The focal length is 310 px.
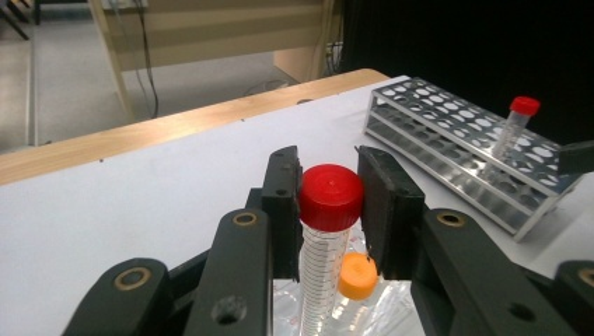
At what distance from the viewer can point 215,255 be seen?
61 mm

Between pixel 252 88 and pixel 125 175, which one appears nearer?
pixel 125 175

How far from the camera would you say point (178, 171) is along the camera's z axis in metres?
0.374

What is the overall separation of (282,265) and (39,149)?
1.597 feet

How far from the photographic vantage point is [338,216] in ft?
0.306

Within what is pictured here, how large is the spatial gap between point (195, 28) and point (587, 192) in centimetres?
151.2

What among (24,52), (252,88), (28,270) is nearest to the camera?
(28,270)

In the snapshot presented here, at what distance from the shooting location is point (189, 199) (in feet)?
1.116

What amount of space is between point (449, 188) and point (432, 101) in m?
0.120

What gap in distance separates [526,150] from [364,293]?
300 mm

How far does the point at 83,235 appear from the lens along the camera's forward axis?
0.958ft

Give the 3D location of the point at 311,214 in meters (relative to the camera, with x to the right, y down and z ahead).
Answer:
(0.005, 0.015, 0.095)

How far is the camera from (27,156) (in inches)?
15.82

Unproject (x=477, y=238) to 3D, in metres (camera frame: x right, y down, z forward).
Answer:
(0.039, 0.015, 0.066)

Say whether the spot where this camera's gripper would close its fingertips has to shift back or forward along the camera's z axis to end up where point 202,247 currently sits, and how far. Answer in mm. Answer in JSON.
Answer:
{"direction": "forward", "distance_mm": 182}

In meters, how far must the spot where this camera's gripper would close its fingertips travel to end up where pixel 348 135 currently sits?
0.366

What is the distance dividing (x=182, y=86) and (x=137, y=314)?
2.221 meters

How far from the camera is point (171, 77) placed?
2.147 m

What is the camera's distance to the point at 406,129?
41.5cm

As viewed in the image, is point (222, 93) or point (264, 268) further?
point (222, 93)

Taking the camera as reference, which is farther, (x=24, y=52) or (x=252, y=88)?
(x=24, y=52)

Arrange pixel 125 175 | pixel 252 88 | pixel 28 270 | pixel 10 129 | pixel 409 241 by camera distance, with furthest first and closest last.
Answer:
pixel 252 88, pixel 10 129, pixel 125 175, pixel 28 270, pixel 409 241

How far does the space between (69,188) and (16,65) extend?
2627 millimetres

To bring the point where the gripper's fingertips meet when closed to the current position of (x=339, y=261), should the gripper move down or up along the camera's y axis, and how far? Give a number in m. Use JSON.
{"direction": "down", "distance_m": 0.033}

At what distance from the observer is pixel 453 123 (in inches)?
14.54

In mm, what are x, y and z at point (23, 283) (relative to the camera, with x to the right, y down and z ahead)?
(-229, 97, 253)

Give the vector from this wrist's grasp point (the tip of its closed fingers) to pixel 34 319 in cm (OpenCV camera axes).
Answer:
(-21.1, 11.4, 12.0)
